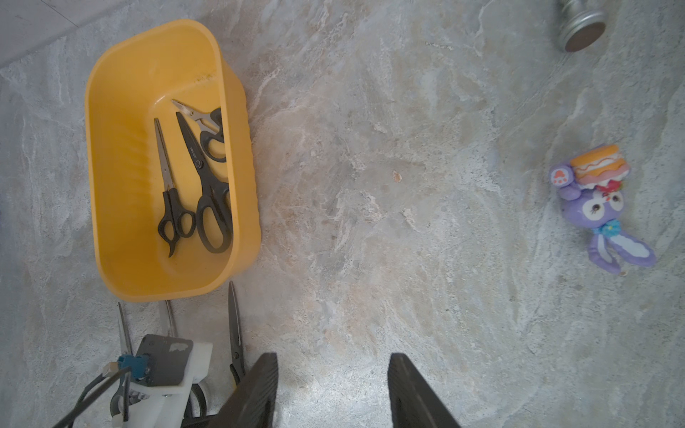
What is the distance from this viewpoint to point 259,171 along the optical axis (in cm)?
28.2

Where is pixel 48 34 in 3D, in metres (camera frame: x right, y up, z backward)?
(-0.437, 0.279, -0.371)

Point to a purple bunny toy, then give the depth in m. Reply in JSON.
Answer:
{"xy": [600, 207], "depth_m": 0.184}

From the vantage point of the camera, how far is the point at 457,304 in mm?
230

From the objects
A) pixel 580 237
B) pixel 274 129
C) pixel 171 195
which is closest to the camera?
pixel 580 237

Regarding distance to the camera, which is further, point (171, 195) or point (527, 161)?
point (171, 195)

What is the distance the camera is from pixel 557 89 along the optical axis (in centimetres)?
21.8

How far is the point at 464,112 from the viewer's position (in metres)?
0.23

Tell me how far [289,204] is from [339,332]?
141mm

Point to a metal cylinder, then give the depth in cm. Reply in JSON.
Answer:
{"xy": [582, 26], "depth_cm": 19.3}

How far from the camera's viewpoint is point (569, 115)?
215mm

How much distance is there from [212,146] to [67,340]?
0.34 meters

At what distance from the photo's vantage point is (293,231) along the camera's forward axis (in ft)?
0.89

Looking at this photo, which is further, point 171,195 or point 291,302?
point 171,195

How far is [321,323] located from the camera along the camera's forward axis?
25.9 cm

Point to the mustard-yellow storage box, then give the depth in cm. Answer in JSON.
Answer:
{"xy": [111, 186], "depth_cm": 26.5}

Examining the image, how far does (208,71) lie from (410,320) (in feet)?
1.14

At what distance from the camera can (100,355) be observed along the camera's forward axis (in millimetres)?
328

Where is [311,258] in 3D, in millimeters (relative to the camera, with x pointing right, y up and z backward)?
(-23, -33, -264)

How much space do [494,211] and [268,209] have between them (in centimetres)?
23.3
